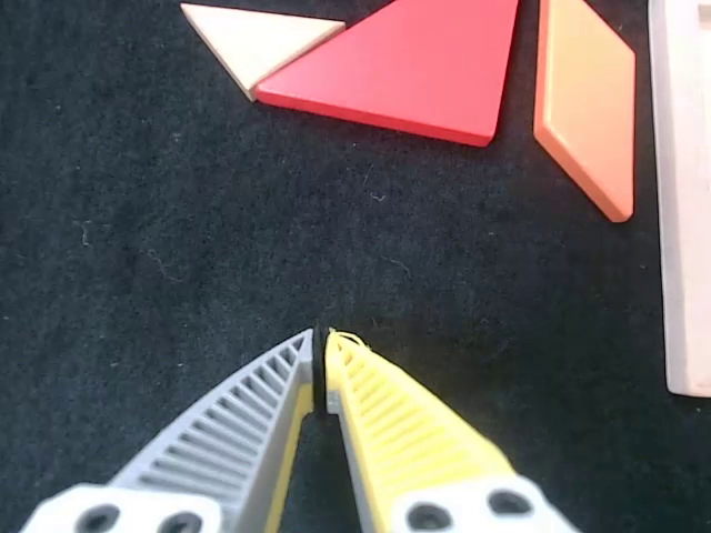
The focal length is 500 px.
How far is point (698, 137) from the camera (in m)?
0.140
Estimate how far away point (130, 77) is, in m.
0.154
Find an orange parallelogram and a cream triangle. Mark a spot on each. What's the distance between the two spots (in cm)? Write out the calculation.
Orange parallelogram: pixel (586, 100), depth ≈ 14.6 cm
Cream triangle: pixel (258, 42), depth ≈ 15.2 cm
Difference across the image ≈ 9.7 cm
Depth difference = 15.2 − 14.6 = 0.6 cm
Distance = √(difference across the image² + depth difference²) = √(9.7² + 0.6²) = 9.7 cm
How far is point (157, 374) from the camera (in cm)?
14.3
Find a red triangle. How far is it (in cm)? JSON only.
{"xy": [417, 61], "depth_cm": 15.1}
